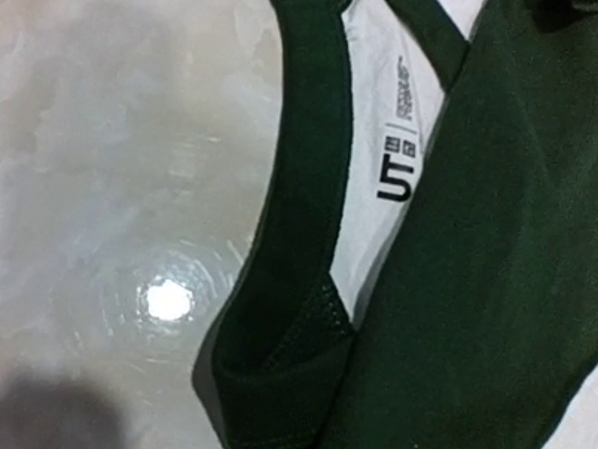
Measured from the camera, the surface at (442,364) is 14.4 centimeters away.
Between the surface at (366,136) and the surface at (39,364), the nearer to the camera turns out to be the surface at (39,364).
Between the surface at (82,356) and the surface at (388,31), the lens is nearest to the surface at (82,356).
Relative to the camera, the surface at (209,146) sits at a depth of 14.5 centimeters.
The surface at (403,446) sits 13.3 centimeters from the camera.
